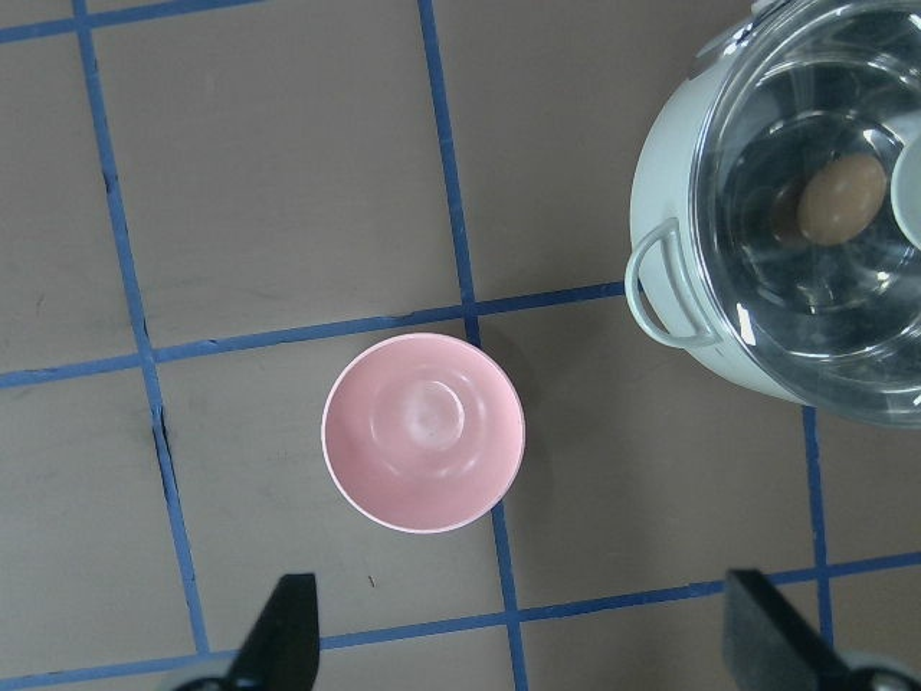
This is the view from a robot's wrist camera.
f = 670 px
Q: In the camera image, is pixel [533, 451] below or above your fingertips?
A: above
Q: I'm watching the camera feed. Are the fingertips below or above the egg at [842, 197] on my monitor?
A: below
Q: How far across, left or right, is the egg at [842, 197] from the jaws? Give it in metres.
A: right 0.218
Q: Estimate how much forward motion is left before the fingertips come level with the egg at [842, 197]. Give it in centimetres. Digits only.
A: 25.8
